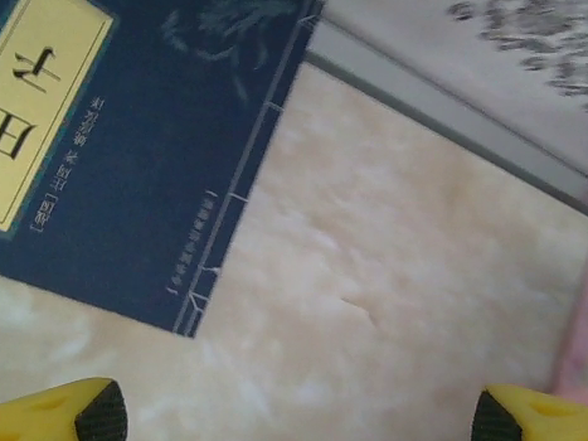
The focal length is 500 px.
Input: From where this photo was taken, how far away is the spot at (253, 0), in cm? Just the number.
Output: 23.6
Input: Checking: how far is the spot at (563, 96) from my camera right now, in cm? Just the number.
Output: 30.5
Input: Quick one: depth of the spot at (482, 434), in cm? Just the number.
Output: 9.0
Input: What is the depth value of the spot at (380, 334), in cm? Just the number.
Output: 27.8
Input: How do the spot at (214, 140) and the spot at (351, 334) compare, which is closer to the camera?
Output: spot at (214, 140)
Input: distance camera the spot at (495, 1)
[cm] Just the number.
Output: 24.6
